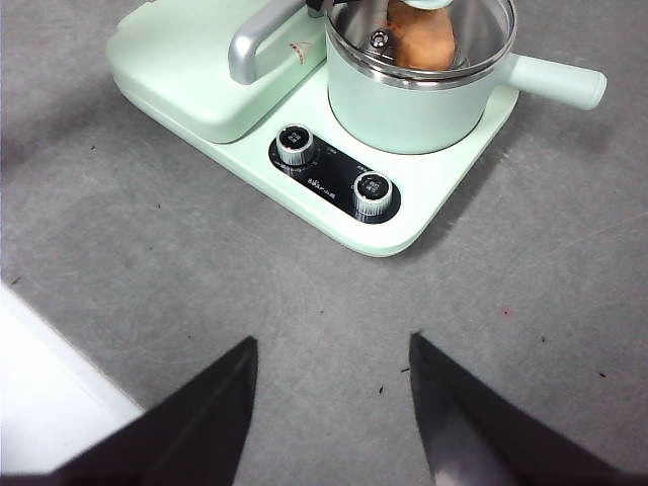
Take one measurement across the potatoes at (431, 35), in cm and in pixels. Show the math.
Physical size ≈ 4.9 cm
Edges: (392, 35), (453, 35)
Size in the image = 453 − 392 = 61 px
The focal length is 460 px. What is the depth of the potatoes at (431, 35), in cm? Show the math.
Depth = focal length × physical size ÷ size in the image = 460 × 4.9 ÷ 61 = 37.0 cm
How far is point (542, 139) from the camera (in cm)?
49.8
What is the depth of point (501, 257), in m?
0.43
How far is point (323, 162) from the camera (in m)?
0.41
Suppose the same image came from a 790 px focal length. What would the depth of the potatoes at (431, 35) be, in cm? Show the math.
Depth = focal length × physical size ÷ size in the image = 790 × 4.9 ÷ 61 = 63.5 cm
